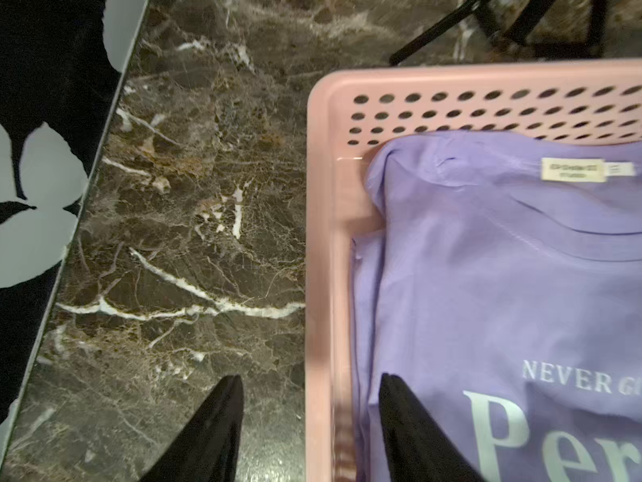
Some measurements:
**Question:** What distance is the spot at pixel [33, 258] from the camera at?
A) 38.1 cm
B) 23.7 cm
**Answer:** B

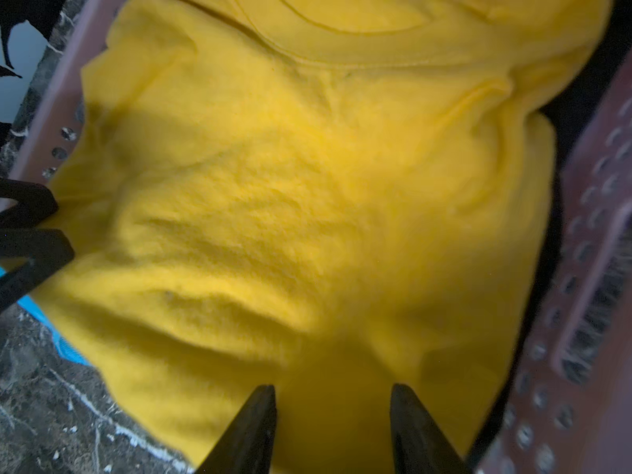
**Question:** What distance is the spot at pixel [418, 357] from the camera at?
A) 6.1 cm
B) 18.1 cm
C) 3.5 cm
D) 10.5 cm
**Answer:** D

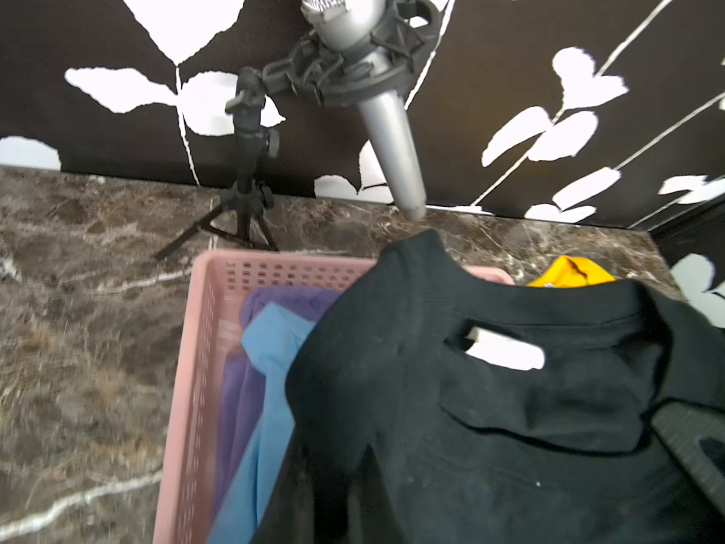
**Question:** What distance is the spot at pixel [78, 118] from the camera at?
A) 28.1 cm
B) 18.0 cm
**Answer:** A

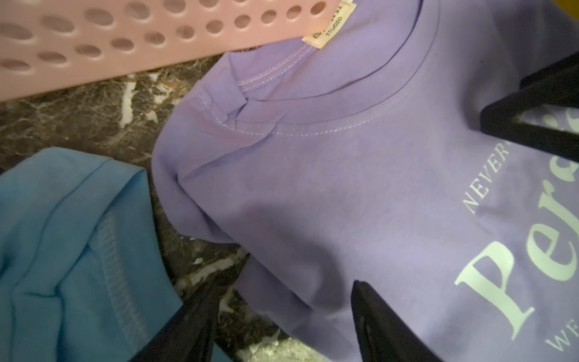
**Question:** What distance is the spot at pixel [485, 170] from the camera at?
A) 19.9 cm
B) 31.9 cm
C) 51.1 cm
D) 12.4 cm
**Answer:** D

